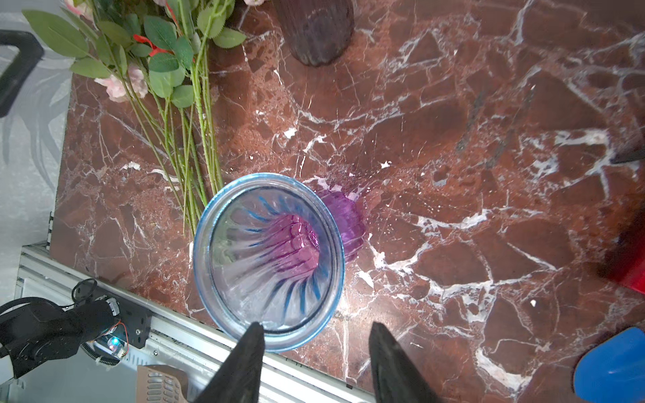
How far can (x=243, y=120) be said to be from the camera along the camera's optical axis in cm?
39.2

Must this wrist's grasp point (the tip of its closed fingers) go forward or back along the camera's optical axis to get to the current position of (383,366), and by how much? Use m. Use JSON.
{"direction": "back", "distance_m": 0.019}

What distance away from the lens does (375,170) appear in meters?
0.333

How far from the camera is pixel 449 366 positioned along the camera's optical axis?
12.00 inches

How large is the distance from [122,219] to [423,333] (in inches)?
22.85

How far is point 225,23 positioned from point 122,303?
21.04 inches

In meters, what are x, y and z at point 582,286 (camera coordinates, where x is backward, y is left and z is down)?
(-0.269, -0.319, 0.092)

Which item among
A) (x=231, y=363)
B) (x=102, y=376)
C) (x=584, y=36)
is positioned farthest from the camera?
(x=102, y=376)

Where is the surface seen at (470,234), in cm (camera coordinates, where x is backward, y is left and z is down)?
(-30.0, -20.7, 3.9)

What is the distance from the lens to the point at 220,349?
0.398 m

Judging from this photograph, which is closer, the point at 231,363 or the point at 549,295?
the point at 231,363

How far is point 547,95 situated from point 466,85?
9.0cm

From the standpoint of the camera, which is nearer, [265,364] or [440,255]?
[440,255]

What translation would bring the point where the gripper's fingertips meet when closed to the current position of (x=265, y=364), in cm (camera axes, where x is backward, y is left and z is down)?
(-28.2, 7.9, 20.0)

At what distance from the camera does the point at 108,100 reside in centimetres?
48.0

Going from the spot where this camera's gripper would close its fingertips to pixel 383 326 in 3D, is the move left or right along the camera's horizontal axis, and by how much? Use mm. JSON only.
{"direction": "right", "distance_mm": 28}

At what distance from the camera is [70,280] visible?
504 millimetres

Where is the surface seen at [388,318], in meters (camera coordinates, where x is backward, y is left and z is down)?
(-0.326, -0.107, 0.156)

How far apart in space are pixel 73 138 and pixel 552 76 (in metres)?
0.861

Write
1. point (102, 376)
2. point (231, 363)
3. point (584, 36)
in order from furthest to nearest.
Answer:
point (102, 376) > point (584, 36) > point (231, 363)

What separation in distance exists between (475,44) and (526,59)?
61 millimetres

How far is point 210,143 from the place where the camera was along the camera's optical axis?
0.371 metres

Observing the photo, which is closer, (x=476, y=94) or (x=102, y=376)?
(x=476, y=94)

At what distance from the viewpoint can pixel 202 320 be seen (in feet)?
1.344

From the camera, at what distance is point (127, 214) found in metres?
0.461

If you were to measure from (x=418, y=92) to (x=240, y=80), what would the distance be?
0.947 ft

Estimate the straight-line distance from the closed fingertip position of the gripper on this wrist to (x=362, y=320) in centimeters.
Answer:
27.6
